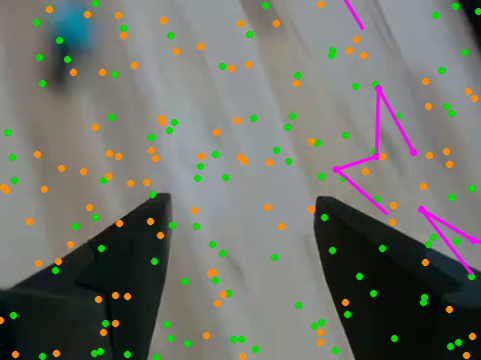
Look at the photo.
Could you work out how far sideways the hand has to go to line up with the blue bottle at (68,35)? 98 mm left
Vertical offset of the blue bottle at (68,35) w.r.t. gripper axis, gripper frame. 32 mm up
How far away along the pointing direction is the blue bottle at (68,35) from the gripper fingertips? 162 mm
